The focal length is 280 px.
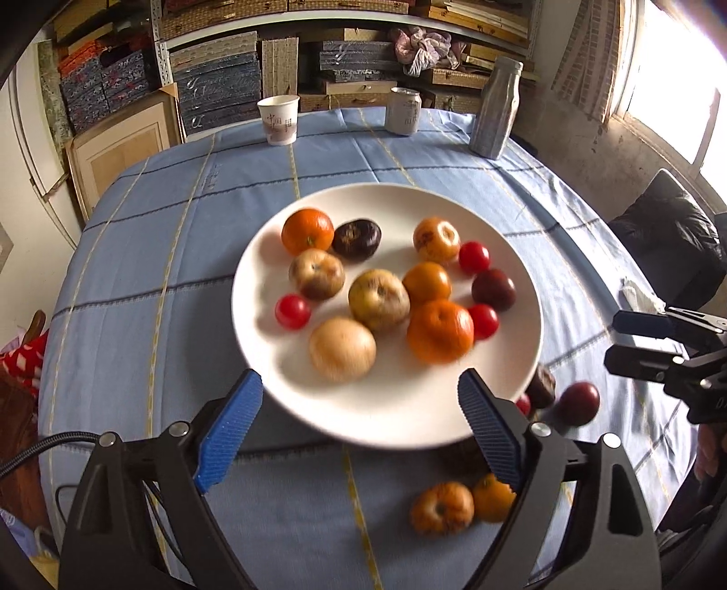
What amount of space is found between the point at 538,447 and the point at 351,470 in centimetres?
14.0

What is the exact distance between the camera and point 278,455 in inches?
6.59

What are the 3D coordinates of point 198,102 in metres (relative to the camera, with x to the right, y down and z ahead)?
(-0.729, -0.892, 0.874)

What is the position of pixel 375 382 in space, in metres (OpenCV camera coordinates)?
(0.011, 0.060, 0.194)

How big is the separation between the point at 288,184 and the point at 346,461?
0.33 meters

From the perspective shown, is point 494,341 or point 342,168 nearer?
point 494,341

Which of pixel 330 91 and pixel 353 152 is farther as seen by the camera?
pixel 330 91

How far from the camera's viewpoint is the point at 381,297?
0.20 metres

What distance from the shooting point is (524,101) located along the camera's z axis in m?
1.19

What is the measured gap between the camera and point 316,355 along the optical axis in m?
0.18

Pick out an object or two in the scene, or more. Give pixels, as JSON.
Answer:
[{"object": "white plate", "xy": [509, 395]}]

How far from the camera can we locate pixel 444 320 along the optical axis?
0.18m

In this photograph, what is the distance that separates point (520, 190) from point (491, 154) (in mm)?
119

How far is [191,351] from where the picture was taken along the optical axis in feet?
0.68

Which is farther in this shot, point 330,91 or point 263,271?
point 330,91

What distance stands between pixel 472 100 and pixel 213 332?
1.59m

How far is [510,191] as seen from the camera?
380 millimetres

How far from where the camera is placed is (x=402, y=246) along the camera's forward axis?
274 millimetres
